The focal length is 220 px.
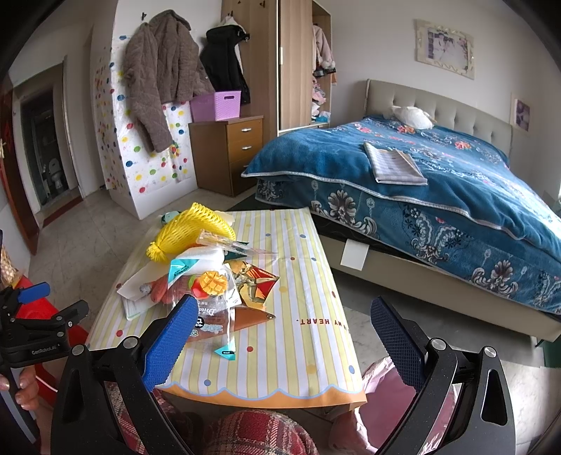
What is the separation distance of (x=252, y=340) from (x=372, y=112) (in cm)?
240.3

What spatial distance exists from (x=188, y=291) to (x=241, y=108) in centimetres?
168.2

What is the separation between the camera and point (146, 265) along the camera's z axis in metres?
0.406

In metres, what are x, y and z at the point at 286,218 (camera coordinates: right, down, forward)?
(0.009, -0.050, 0.558)

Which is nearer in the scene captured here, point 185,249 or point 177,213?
point 185,249

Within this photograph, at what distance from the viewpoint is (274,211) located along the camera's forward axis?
1.928 feet

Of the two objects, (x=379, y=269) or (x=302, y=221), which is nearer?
(x=302, y=221)

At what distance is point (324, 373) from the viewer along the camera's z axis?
245 mm

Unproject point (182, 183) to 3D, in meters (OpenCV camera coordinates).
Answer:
(-0.819, -0.442, 1.577)

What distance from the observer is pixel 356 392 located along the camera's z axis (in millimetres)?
227

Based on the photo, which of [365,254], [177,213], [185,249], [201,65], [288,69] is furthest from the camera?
[288,69]

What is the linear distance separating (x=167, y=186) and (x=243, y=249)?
4.513ft

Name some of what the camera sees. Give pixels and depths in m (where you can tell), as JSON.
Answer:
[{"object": "colourful wrapper", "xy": [252, 284], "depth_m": 0.363}, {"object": "yellow foam net", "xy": [193, 235]}, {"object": "striped cloth", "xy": [302, 287], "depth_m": 0.373}, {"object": "pink bag", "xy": [389, 396], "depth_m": 0.396}, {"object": "clear dried-fruit bag", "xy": [210, 298]}, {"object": "blue cover", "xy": [438, 182], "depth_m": 0.454}]

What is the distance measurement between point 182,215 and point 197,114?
4.679 ft

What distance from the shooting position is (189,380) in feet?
0.734

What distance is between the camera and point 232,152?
139.9 centimetres

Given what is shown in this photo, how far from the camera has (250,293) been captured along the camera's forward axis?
347 millimetres

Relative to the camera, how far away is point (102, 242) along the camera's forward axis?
1.147 metres
